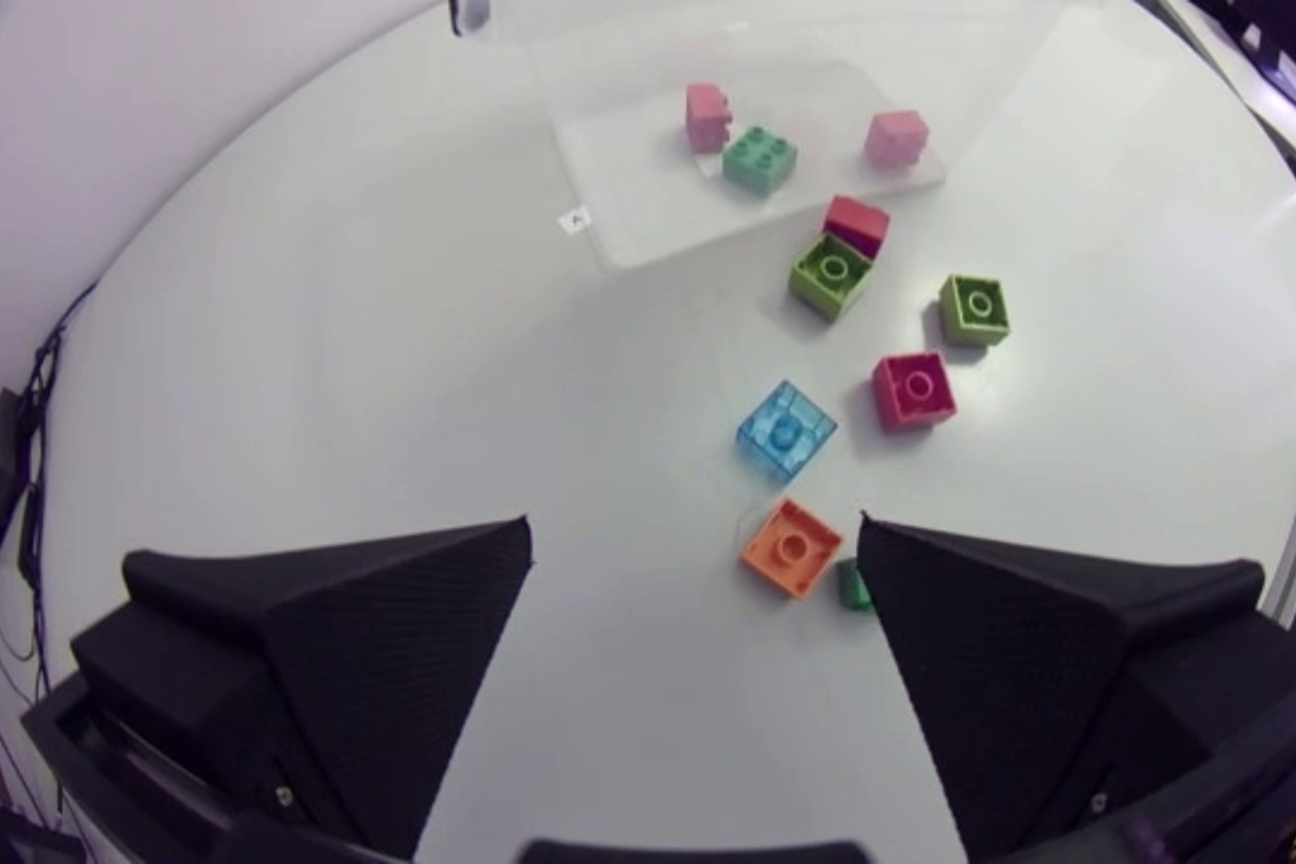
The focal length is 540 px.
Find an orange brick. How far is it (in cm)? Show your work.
Pixel: (790, 546)
Opposite edges: (758, 526), (821, 571)
Size in pixels = sqrt((821 - 758)^2 + (571 - 526)^2) = 77 px
Actual size: about 3.3 cm
Depth = focal length * actual size / size in pixels = 540 * 3.3 / 77 = 23.1 cm
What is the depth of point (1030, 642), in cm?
5.1
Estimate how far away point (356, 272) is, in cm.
29.0
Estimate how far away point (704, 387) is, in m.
0.260
